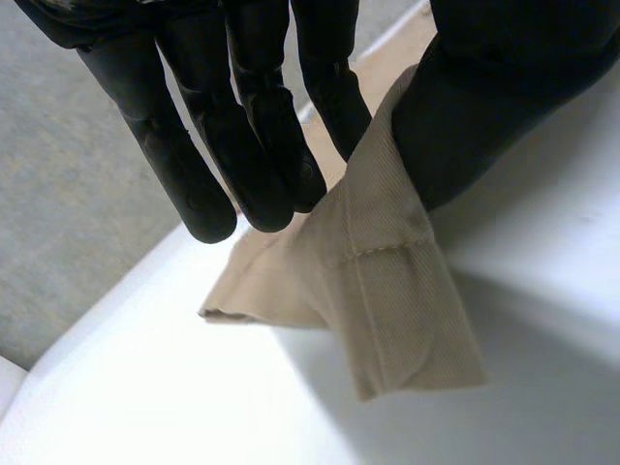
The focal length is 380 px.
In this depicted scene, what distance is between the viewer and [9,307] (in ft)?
1.93

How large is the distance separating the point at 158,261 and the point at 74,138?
0.23m

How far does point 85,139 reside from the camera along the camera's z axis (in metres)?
0.58

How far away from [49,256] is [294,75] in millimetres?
507

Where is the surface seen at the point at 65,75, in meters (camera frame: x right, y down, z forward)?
(-0.362, -0.237, 0.555)

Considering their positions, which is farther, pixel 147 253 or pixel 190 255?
pixel 147 253

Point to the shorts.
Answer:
(388, 281)

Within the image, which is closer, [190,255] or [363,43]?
[190,255]

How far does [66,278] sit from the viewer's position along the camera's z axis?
0.61m

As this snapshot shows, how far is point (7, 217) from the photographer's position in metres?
0.56

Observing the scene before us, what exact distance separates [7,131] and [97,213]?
16.2cm

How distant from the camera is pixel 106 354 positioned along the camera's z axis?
408mm

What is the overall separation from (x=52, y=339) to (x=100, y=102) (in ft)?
1.28

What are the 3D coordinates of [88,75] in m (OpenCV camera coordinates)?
(-0.334, -0.242, 0.566)

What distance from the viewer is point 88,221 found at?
23.88 inches

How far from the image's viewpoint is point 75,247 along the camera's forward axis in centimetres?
60.6

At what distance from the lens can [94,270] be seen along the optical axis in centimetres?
62.4
